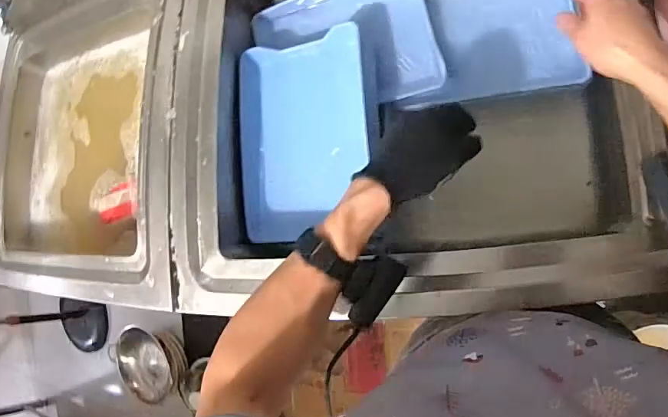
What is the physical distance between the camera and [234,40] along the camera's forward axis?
2.175 feet

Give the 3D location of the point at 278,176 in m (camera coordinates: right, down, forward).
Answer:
(-0.080, -0.044, 0.678)

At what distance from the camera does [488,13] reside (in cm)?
60.5

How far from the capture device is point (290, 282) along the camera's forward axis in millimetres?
401

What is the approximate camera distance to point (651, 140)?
1.385ft

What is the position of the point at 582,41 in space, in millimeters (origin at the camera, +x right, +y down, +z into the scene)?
(214, -144, 350)

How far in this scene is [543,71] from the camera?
0.565 meters

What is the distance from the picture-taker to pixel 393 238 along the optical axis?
2.091 ft

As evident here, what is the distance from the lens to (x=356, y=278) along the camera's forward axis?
1.355ft

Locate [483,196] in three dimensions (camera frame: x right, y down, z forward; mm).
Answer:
(199, -14, 610)

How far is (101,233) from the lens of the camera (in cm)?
82.7

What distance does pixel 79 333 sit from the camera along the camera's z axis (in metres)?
2.187
